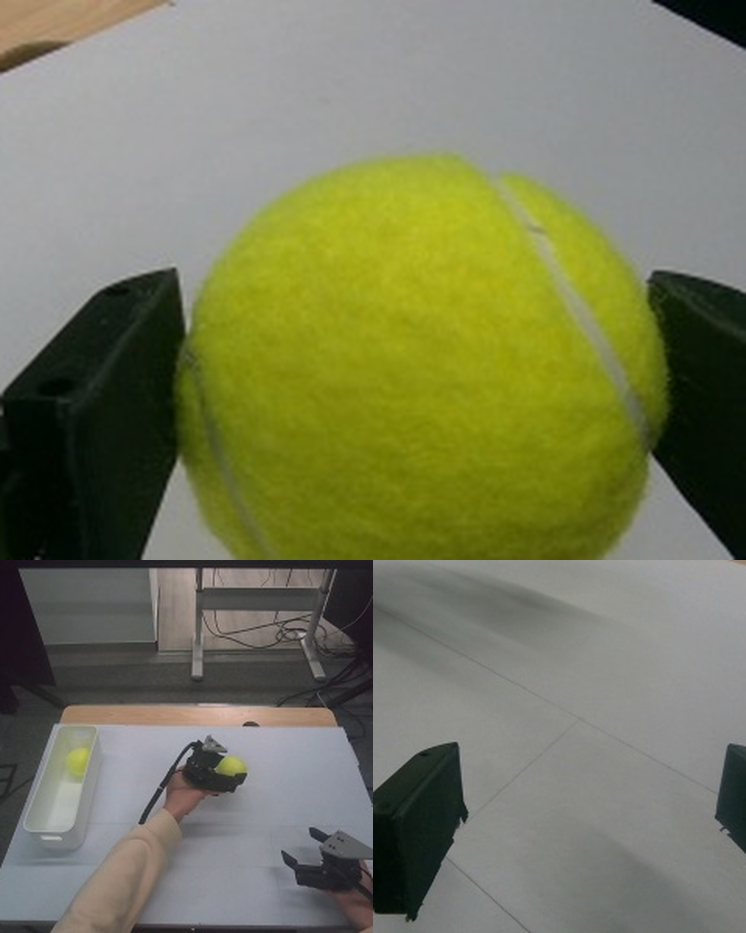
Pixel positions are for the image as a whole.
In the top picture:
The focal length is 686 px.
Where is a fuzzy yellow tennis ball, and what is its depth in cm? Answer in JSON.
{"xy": [423, 388], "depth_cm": 7.7}
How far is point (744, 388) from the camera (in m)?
0.086
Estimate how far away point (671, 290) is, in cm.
10.1
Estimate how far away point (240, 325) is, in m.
0.087
